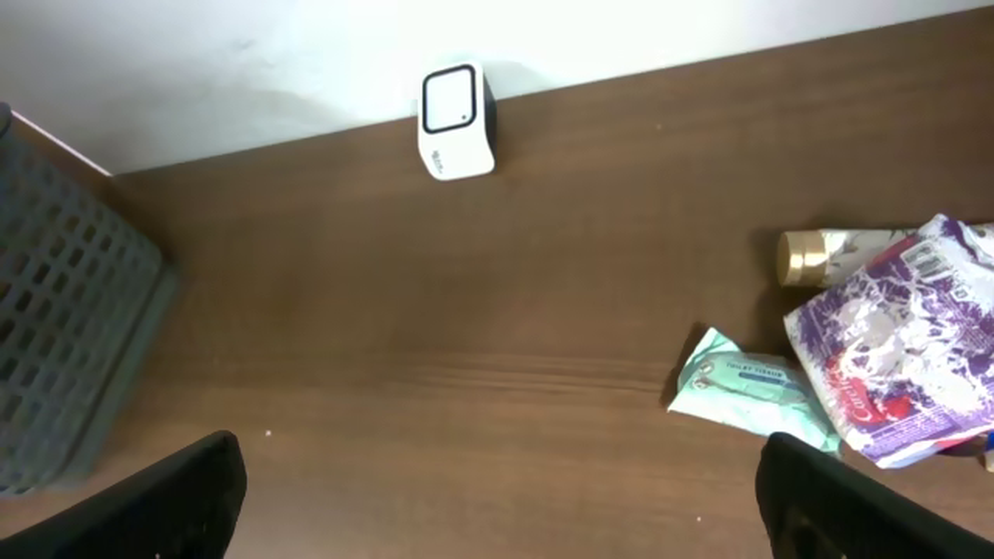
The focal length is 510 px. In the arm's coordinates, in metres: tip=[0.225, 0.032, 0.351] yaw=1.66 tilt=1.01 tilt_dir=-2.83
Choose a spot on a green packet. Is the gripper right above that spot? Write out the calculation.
Green packet: pixel (740, 388)
Where the gripper would land: (646, 556)
Gap right in the picture: about 0.089 m
Gap up in the picture: about 0.111 m
Picture right, in the arm's axes = (cos(yaw), sin(yaw)) = (cos(1.66), sin(1.66)) = (-0.089, 0.996)
Picture up, in the arm's axes = (-sin(yaw), cos(yaw)) = (-0.996, -0.089)
Move = gap right * picture right + gap up * picture up = 0.089 * (-0.089, 0.996) + 0.111 * (-0.996, -0.089) = (-0.118, 0.079) m
Goal = tip + move = (0.225, 0.032) + (-0.118, 0.079) = (0.107, 0.111) m
Distance to move = sqrt((-0.118)^2 + 0.079^2) = 0.142 m
Lined up (within 0.02 m)? 0.142 >= 0.02, so no
